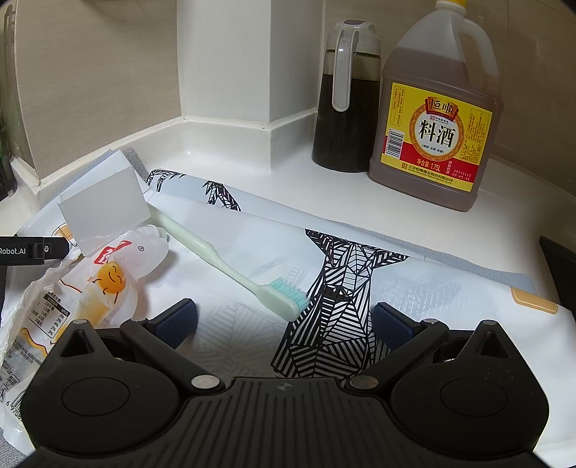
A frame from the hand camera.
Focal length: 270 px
<question>What's the length of the vector from the surface at (405,259) to the surface at (379,129)? (in inches) Round it. Digits only.</question>
<answer>7</answer>
<question>Say the depth of the surface at (405,190). (in inches) Round it. Digits only.</question>
<answer>11</answer>
<question>Answer this for the image: the surface at (500,257) closer to the camera than the surface at (379,129)? Answer yes or no.</question>
<answer>Yes</answer>
<question>Tell me the distance from the viewpoint to the surface at (405,259). (in inches) Round it. Digits only.</question>
<answer>6</answer>
<question>Distance of the surface at (412,286) from the lens? (in inches) Round it. Digits only.</question>
<answer>6</answer>
